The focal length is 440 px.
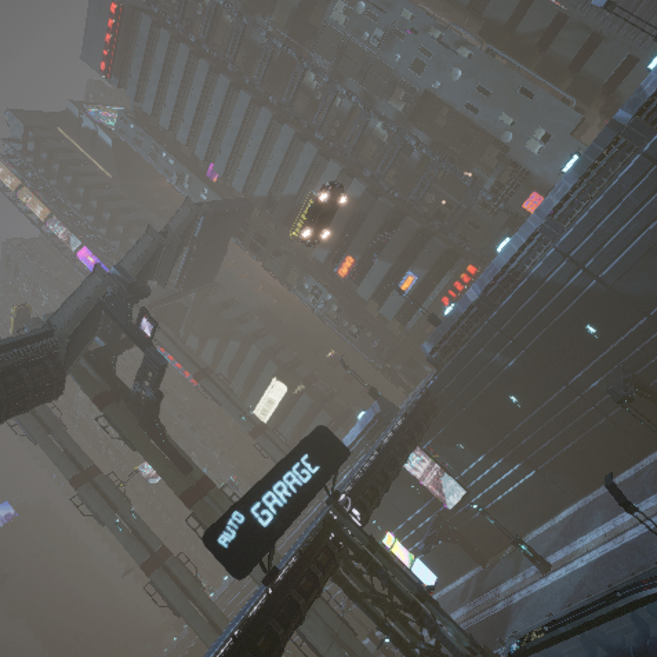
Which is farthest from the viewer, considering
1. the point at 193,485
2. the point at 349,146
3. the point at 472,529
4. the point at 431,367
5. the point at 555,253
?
the point at 431,367

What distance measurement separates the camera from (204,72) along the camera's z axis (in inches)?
1740

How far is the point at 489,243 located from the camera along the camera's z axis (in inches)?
1429

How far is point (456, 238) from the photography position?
123 ft

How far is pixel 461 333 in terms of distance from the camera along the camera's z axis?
29334mm

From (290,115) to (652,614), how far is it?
42794 mm

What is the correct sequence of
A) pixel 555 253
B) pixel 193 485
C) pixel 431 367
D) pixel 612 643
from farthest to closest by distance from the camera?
pixel 431 367 > pixel 193 485 > pixel 555 253 > pixel 612 643

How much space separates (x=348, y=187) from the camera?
4048 centimetres

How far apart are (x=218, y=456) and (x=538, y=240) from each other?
208 feet

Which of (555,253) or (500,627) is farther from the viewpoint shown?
(500,627)

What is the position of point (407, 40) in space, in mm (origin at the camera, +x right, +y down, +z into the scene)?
(6763, -24418, 35999)

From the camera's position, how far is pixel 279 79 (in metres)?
45.0

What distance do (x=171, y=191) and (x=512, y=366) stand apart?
63.4 meters

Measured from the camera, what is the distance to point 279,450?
4792cm

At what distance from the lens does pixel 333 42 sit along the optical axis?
39.5 m

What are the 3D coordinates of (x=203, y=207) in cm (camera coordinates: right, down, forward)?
(-1216, -1193, 4330)

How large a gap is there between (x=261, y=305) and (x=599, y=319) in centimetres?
4525

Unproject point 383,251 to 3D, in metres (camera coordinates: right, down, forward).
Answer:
(5.12, -7.18, 40.45)

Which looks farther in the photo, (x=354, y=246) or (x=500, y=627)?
(x=354, y=246)

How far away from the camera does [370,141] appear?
40734 mm

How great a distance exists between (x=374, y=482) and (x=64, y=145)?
7114 centimetres

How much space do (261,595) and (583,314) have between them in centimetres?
2166

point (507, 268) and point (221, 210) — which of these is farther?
point (221, 210)
